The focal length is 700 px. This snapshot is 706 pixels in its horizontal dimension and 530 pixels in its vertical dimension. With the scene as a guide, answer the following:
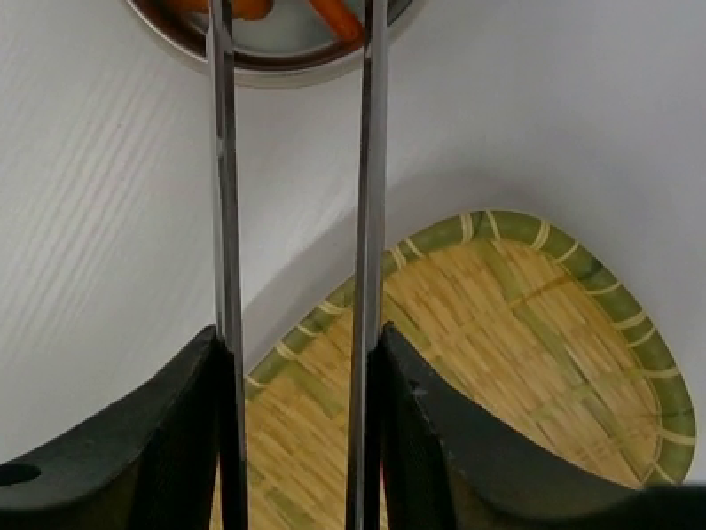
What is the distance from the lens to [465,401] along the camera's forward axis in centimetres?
10.3

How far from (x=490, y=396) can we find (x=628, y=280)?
7.7 centimetres

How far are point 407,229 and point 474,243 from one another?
3.4 centimetres

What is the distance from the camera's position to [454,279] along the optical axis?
0.911 feet

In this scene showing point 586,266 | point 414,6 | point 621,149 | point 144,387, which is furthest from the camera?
point 621,149

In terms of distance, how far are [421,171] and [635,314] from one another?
0.099 m

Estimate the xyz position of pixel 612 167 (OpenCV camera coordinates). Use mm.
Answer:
(106, -40, 289)

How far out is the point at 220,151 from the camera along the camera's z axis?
0.269 meters

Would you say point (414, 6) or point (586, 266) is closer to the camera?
point (414, 6)

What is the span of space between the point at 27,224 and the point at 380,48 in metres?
0.155

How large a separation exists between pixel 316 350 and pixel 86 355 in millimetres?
100

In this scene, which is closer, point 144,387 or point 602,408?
point 144,387

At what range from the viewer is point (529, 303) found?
286 mm

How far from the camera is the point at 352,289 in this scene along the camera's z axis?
26.4 cm

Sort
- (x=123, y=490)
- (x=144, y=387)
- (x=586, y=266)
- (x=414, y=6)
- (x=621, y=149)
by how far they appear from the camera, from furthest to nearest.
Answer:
(x=621, y=149), (x=586, y=266), (x=414, y=6), (x=144, y=387), (x=123, y=490)

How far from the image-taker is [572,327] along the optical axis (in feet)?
0.949

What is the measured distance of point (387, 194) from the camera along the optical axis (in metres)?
0.282

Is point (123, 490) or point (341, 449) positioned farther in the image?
point (341, 449)

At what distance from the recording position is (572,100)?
0.279 meters

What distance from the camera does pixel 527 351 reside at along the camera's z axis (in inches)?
11.77

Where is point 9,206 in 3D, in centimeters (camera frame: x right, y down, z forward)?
(-13.6, -2.3, 26.8)

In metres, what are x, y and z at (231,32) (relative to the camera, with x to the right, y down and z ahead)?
(-0.045, -0.086, 0.252)

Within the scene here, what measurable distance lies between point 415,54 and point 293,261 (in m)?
0.096
